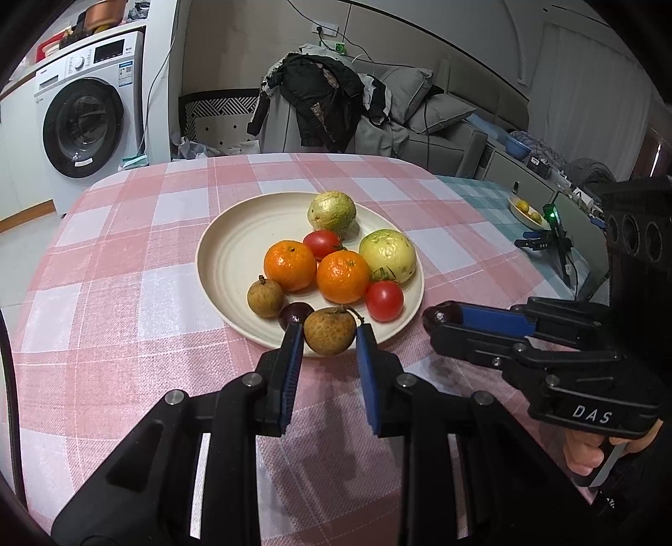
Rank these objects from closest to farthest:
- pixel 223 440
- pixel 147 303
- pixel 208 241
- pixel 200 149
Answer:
1. pixel 223 440
2. pixel 147 303
3. pixel 208 241
4. pixel 200 149

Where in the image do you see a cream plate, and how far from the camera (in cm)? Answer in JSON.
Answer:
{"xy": [235, 252], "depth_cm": 22.5}

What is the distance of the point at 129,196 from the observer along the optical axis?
0.891 feet

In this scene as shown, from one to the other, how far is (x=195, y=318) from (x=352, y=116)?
112.3cm

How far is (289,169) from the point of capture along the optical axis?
393 millimetres

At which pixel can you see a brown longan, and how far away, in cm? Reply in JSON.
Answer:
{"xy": [329, 332], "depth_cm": 11.1}

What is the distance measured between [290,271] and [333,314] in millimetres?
75

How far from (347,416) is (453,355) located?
0.253 feet

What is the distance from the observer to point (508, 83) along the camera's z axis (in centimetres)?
204.9

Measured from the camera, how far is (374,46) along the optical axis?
1454 millimetres

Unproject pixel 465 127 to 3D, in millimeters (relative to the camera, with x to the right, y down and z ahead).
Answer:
(982, -981, 1490)

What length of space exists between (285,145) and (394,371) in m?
1.102

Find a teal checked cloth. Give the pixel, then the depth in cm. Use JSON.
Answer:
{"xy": [483, 193], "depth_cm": 83.3}

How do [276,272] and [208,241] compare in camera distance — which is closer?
[276,272]

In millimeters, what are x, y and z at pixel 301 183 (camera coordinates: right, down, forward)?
(-40, -116, 364)

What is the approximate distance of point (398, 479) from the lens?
112mm

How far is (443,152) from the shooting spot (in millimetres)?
1443

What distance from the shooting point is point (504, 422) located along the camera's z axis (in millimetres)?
52

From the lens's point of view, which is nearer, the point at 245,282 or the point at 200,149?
the point at 245,282

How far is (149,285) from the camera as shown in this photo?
0.602 ft

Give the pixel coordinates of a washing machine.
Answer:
[84, 121]
